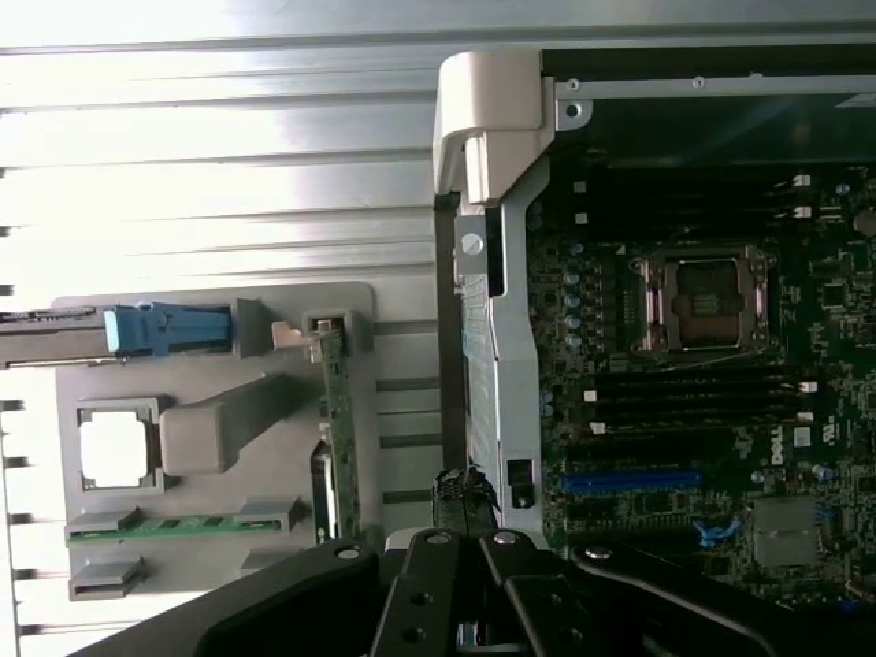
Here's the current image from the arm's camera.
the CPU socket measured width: 8.4 centimetres
